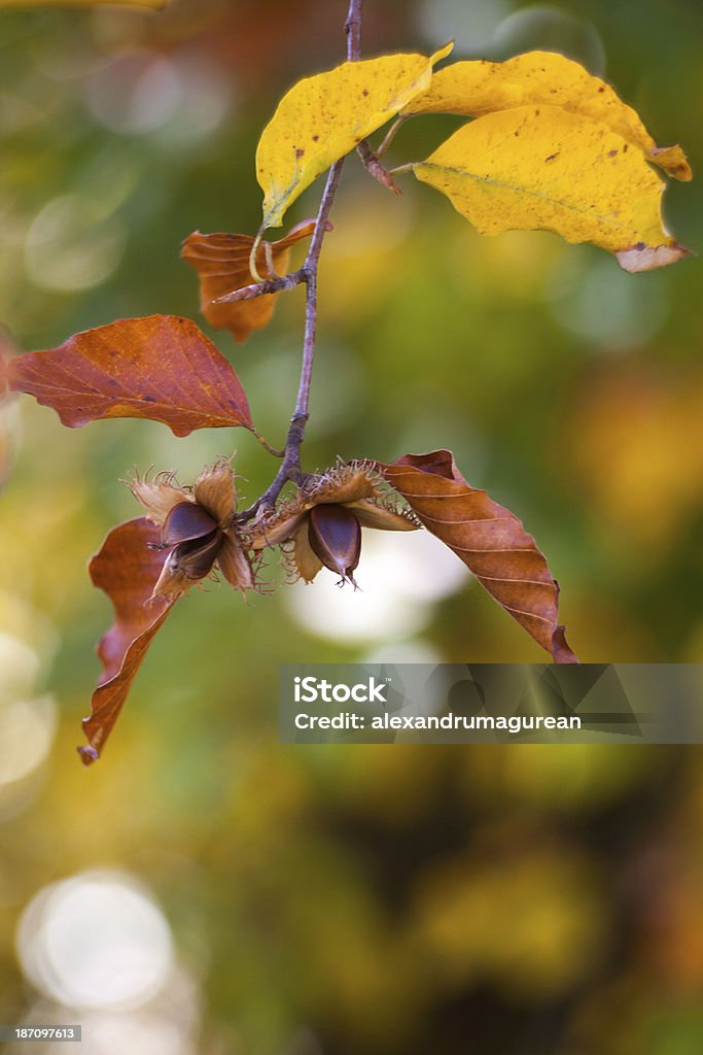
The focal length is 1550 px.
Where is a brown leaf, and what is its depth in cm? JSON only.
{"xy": [131, 620], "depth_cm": 31.8}
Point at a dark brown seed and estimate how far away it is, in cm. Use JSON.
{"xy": [336, 538], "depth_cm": 27.9}
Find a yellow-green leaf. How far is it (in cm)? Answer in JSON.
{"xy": [540, 90], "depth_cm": 28.6}
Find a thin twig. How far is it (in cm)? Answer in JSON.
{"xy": [262, 288], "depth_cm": 28.6}
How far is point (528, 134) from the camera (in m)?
0.291
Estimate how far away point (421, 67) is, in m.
0.263
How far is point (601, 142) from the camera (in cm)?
28.7
